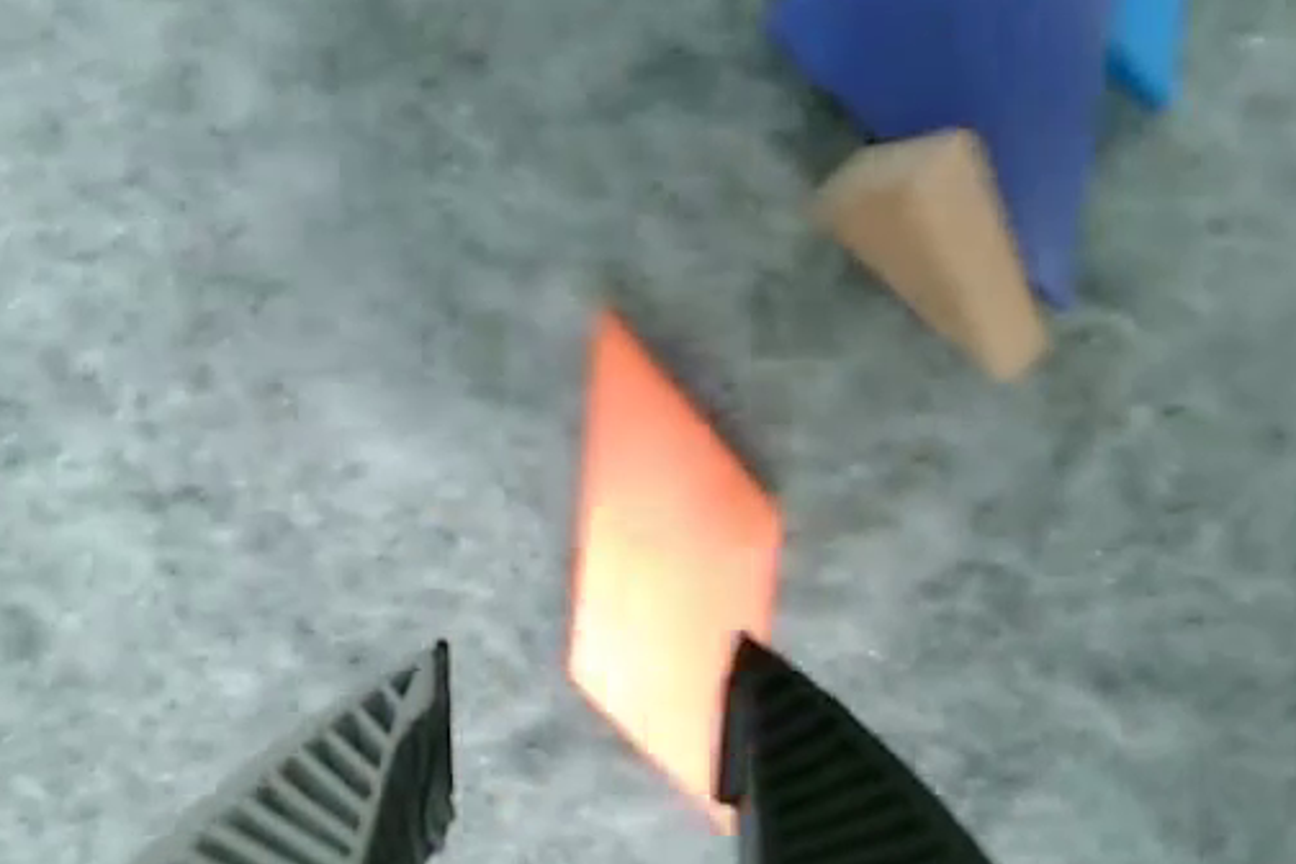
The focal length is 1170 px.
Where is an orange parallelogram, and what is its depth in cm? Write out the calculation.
Pixel: (675, 520)
Edges: (574, 564), (774, 581)
Span in the image = √((774 - 574)² + (581 - 564)²) = 201 px
Real span ≈ 2.7 cm
Distance from the camera = focal length × real span / span in the image = 1170 × 2.7 / 201 = 15.7 cm
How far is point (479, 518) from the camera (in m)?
0.155
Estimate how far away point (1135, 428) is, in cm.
15.1
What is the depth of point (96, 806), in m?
0.172
